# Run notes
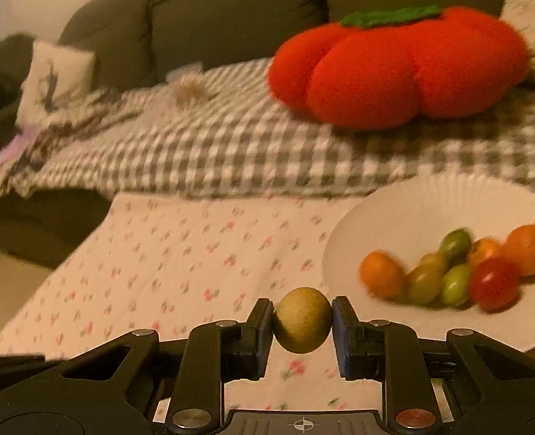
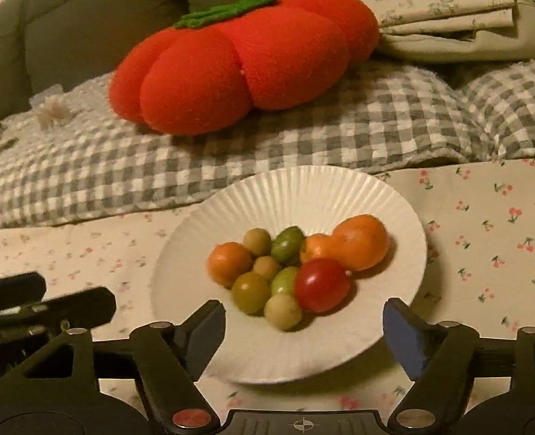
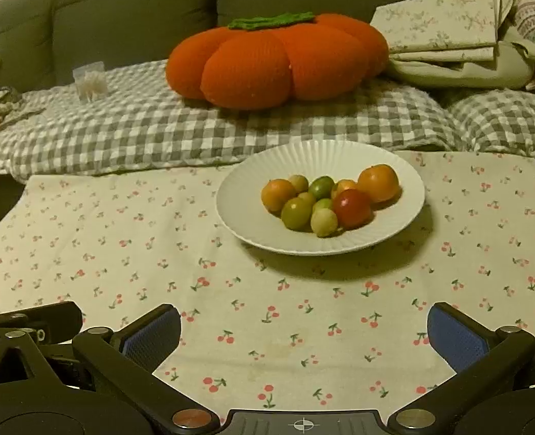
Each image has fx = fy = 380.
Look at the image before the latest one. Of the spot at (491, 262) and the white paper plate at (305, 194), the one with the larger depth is the white paper plate at (305, 194).
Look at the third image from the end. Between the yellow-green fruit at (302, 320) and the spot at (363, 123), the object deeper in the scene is the spot at (363, 123).
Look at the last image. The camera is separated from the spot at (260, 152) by 49.7 cm.
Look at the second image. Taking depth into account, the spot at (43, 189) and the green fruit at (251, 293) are 38.0 cm apart.
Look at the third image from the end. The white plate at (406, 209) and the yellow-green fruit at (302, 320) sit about 24.0 cm from each other.
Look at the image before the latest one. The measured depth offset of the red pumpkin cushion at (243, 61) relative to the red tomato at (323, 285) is 11.5 cm.
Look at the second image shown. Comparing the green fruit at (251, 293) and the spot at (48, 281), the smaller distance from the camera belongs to the green fruit at (251, 293).
